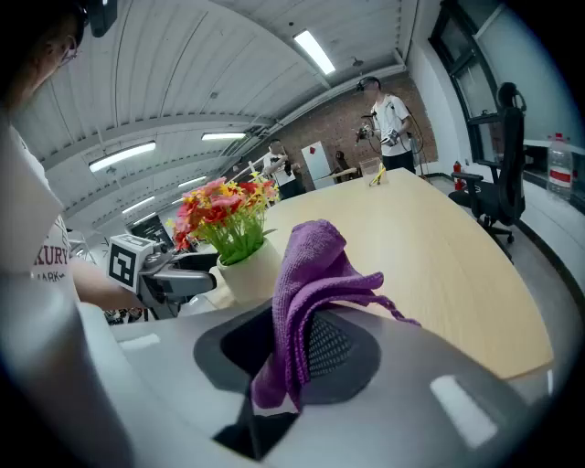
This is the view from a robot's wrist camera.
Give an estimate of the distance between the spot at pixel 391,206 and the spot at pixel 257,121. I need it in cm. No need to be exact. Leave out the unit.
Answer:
424
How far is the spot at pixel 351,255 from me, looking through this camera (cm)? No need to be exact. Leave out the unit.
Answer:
23
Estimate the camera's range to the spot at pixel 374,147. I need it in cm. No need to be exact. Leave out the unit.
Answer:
278
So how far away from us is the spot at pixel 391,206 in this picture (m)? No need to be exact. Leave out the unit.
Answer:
0.32
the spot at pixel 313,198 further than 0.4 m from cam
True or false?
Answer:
true
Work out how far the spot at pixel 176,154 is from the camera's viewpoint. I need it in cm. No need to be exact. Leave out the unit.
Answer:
292
